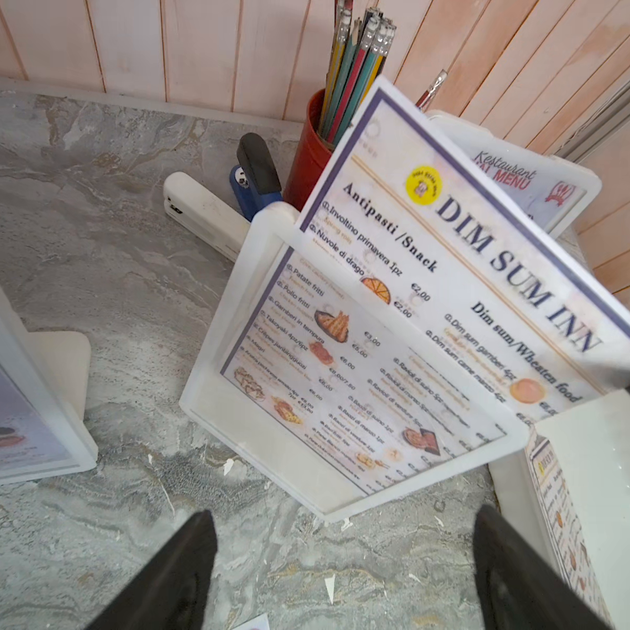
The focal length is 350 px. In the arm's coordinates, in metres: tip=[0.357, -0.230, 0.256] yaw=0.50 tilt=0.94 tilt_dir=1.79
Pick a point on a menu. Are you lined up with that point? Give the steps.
Menu: pixel (447, 284)
Where the gripper would land if lowered vertically: (242, 501)
Offset right in the image: about 0.047 m
Offset up in the image: about 0.079 m
Image right, in the arm's axes = (cos(yaw), sin(yaw)) = (cos(0.50), sin(0.50)) = (0.878, 0.479)
Image up, in the arm's axes = (-sin(yaw), cos(yaw)) = (-0.479, 0.878)
Move = offset right * image right + offset up * image up = 0.047 * (0.878, 0.479) + 0.079 * (-0.479, 0.878) = (0.003, 0.092) m
Target = tip + move = (0.357, -0.230) + (0.003, 0.092) = (0.360, -0.138) m
Distance to move = sqrt(0.003^2 + 0.092^2) = 0.092 m
Lined up (within 0.02 m)? 0.092 >= 0.02, so no
